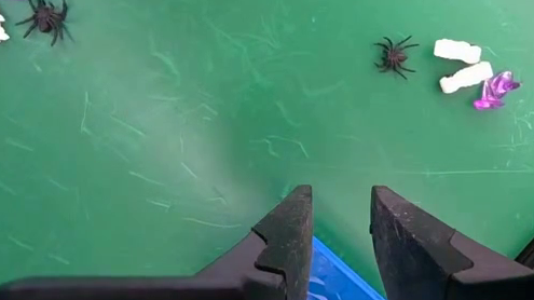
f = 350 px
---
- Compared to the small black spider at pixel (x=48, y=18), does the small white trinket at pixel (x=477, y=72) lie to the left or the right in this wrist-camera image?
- right
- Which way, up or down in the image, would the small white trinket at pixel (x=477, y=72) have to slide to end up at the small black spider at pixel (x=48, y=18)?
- up
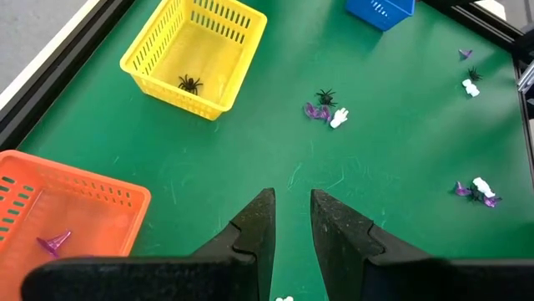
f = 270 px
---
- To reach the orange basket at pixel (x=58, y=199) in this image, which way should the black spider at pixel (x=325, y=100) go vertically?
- down
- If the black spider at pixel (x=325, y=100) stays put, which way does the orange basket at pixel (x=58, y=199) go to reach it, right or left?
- right
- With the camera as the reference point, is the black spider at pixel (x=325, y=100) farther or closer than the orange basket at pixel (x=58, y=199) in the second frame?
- farther
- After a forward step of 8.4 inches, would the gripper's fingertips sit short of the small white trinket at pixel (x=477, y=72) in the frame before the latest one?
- no
